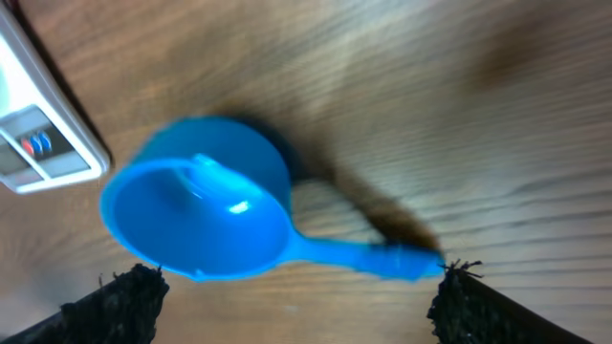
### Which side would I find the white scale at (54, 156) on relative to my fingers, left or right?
Left

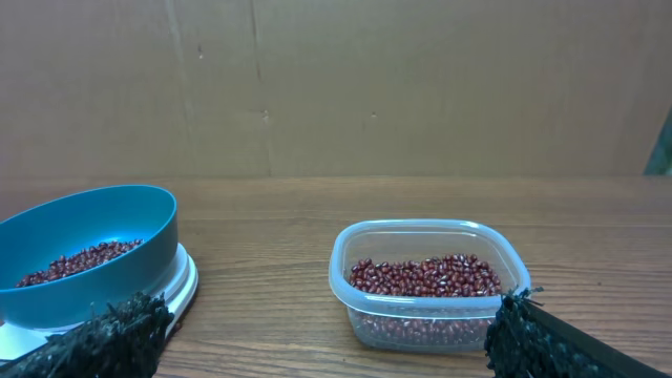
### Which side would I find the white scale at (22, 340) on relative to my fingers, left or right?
Left

